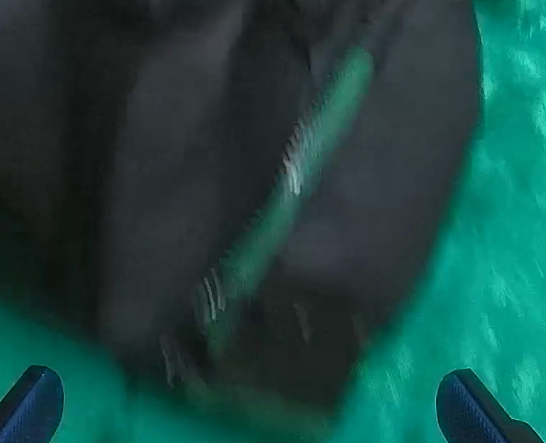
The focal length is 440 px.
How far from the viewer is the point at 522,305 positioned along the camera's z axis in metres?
0.15

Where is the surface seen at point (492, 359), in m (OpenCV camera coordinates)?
(0.079, 0.048, 0.140)

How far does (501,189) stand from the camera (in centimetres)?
17.2

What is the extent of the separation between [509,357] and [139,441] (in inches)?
5.12

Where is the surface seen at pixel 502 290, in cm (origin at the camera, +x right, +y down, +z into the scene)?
(8.8, 2.5, 15.2)

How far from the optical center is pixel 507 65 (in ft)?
0.71

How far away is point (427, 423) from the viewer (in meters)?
0.12

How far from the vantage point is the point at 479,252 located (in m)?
0.16

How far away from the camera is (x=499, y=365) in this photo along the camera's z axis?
0.456 ft

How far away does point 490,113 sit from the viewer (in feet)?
0.64

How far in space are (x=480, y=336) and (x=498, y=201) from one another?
6.0 centimetres

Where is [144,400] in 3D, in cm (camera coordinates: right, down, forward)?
(-3.9, 5.5, 12.3)

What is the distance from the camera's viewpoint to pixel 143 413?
0.12 meters

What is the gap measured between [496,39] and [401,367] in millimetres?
210

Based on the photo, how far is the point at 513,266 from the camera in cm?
15.7
